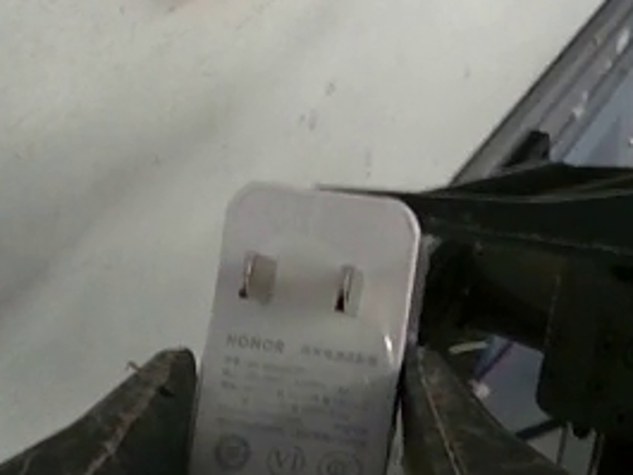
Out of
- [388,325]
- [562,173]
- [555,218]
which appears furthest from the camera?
[562,173]

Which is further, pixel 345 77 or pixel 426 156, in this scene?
pixel 426 156

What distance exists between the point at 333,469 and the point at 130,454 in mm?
43

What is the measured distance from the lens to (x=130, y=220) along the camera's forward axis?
29.5 cm

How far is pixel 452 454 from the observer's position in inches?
3.81

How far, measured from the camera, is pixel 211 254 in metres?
0.335

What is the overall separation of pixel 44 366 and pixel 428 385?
187mm

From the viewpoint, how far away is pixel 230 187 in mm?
333

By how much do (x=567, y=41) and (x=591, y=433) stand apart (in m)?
0.403

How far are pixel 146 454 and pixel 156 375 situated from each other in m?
0.020

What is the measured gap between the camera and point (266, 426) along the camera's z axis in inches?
5.34

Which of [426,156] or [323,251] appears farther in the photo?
[426,156]

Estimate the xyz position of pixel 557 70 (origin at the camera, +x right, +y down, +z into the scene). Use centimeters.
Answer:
(14.9, -10.3, 58.1)

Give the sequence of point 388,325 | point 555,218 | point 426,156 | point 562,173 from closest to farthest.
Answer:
point 388,325 < point 555,218 < point 562,173 < point 426,156

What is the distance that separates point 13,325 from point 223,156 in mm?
96

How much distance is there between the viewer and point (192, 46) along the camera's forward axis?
29.5 cm

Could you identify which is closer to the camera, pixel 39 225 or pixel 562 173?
pixel 562 173

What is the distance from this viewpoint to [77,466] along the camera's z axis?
0.094 m

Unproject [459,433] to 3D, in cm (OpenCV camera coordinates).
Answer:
(1.6, 2.2, 10.3)

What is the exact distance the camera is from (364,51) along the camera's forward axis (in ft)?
1.252

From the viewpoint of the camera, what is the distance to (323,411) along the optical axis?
0.135 meters

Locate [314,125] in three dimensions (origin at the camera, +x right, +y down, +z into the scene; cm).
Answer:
(-0.1, -4.4, 36.8)
